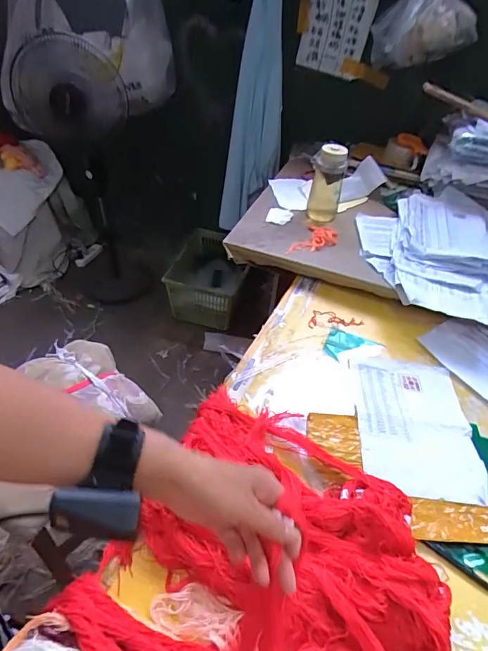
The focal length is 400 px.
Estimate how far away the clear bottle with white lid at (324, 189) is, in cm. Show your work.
Edges: (333, 143), (321, 224)
Physical size ≈ 21.8 cm
Size in pixels = √((333 − 321)² + (224 − 143)²) = 82 px
Distance from the camera = focal length × physical size / size in pixels = 400 × 21.8 / 82 = 106.3 cm
